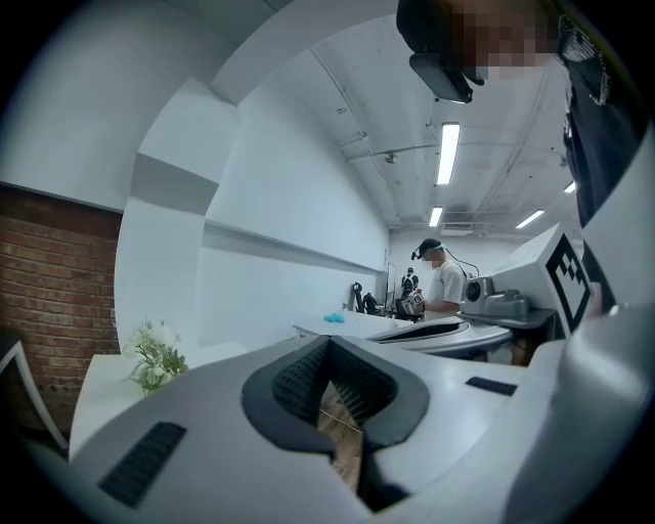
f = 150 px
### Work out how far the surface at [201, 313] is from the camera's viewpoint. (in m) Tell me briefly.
Seen from the camera, the surface at [201, 313] lies at a depth of 0.790 meters.

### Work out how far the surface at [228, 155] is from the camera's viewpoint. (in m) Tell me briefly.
Seen from the camera, the surface at [228, 155] lies at a depth of 0.608 meters.

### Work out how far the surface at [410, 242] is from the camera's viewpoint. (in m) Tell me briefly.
Seen from the camera, the surface at [410, 242] lies at a depth of 4.555 meters.

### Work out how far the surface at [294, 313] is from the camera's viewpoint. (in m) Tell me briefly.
Seen from the camera, the surface at [294, 313] lies at a depth of 1.543 meters.

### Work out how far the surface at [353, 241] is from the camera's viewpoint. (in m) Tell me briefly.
Seen from the camera, the surface at [353, 241] lies at a depth of 2.419 meters.

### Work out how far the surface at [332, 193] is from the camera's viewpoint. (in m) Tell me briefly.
Seen from the camera, the surface at [332, 193] lies at a depth of 1.826 meters.

